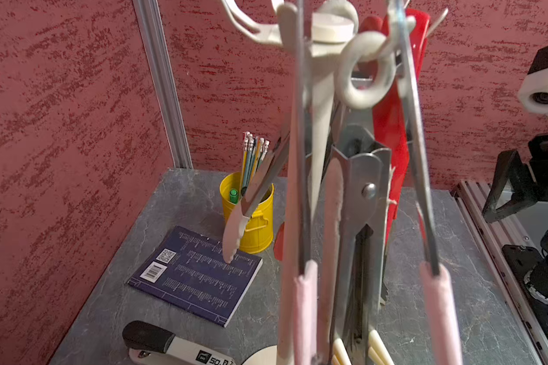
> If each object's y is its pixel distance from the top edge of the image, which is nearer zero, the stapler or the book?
the book
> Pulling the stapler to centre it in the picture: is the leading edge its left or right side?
right
